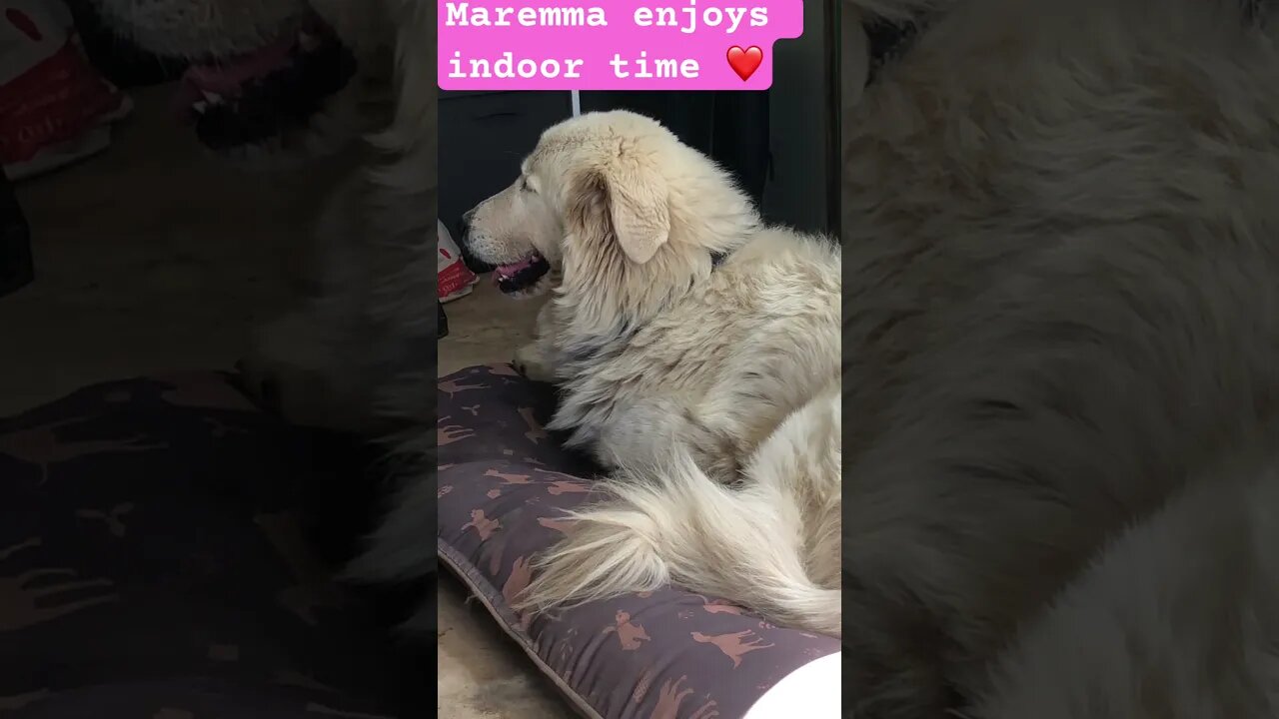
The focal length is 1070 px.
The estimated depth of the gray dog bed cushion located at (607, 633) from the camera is 38.9 inches.
